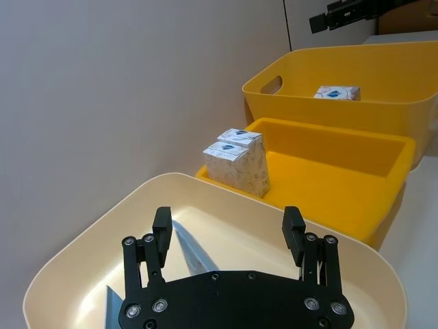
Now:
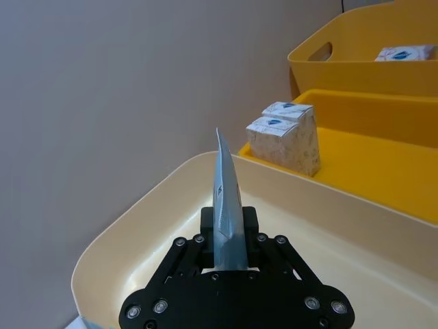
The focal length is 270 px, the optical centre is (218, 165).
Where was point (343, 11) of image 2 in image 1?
[290, 49]
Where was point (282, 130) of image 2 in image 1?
[234, 155]
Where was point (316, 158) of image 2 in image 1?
[265, 180]
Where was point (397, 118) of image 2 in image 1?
[332, 146]
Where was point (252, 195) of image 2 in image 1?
[208, 213]
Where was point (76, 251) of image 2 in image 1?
[29, 272]
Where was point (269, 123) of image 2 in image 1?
[223, 148]
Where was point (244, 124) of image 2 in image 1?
[202, 148]
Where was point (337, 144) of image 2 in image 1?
[285, 167]
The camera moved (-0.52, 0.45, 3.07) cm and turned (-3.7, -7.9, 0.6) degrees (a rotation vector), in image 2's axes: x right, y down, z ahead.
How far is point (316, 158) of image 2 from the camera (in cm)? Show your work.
Same point in image 1: (265, 180)
Lens distortion: small
With the camera's turn undone = (265, 180) rotated by (3.7, 7.9, -0.6) degrees = (305, 162)
Shift in x = 305 − 316 = -11 px
Pixels from centre = 305 − 218 = 87 px
Depth = (focal length × move right − pixels from centre × move ahead) / shift = (270 × (-0.52) − 87 × 3.07) / (-11) = (-140.4 − 267.09) / (-11) = -407.49 / (-11) = 37.0 cm
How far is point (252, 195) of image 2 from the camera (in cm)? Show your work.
Same point in image 1: (208, 213)
Lens distortion: small
With the camera's turn undone = (208, 213) rotated by (3.7, 7.9, -0.6) degrees = (246, 195)
Shift in x = 246 − 252 = -6 px, too small to triangulate
Depth by eye ≈ 38.3 cm
